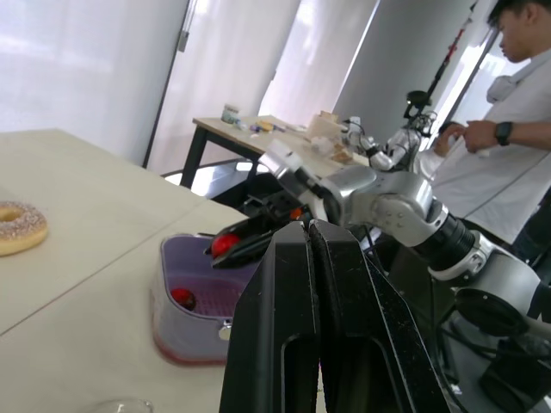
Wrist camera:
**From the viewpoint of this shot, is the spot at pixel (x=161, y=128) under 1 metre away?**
nope

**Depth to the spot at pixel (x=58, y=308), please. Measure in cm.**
The spot at pixel (x=58, y=308) appears at a camera distance of 34.8 centimetres.

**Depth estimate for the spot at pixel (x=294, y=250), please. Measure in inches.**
The spot at pixel (x=294, y=250) has a depth from the camera of 2.9 inches.

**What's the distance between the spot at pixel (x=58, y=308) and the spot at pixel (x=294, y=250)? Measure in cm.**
The straight-line distance between the spot at pixel (x=58, y=308) and the spot at pixel (x=294, y=250) is 37.2 centimetres.

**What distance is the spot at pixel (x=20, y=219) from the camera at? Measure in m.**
In camera coordinates, the spot at pixel (x=20, y=219) has a depth of 0.397 metres.

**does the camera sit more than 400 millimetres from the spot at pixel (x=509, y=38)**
yep

